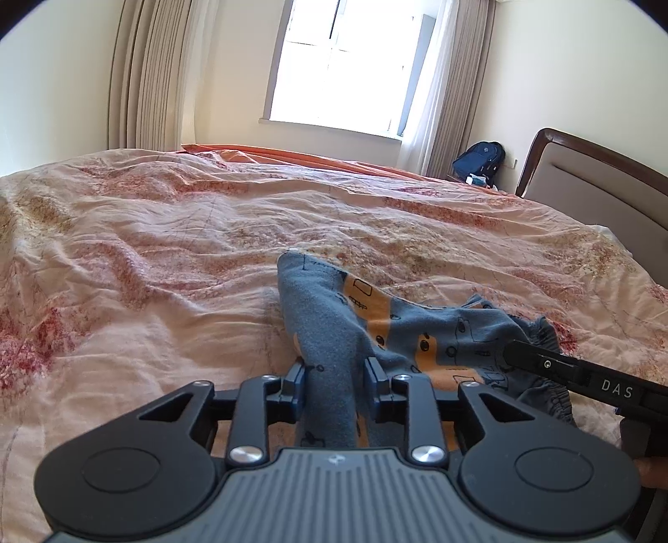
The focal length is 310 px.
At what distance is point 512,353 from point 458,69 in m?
2.939

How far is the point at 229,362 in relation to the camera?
19.4cm

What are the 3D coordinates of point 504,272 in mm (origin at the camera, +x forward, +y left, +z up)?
(413, -249, 25)

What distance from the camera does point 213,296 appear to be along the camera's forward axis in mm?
244

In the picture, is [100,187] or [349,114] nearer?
[100,187]

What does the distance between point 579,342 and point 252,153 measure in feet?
4.273

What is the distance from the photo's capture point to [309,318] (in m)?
0.162

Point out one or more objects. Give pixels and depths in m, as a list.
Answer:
- quilt (168,251): 0.280 m

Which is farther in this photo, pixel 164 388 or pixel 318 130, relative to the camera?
pixel 318 130

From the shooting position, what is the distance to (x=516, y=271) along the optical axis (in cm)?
42.0

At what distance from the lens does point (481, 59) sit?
2.047 metres

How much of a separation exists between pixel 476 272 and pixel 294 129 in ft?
7.831

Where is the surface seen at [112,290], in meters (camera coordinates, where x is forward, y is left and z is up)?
(0.215, 0.193, 0.000)

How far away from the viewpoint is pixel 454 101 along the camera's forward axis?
2.264 meters

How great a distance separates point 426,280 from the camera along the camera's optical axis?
0.340 m

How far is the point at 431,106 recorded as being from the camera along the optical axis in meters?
2.289

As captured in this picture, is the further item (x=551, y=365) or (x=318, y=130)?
(x=318, y=130)

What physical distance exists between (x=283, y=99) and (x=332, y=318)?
302.3 cm
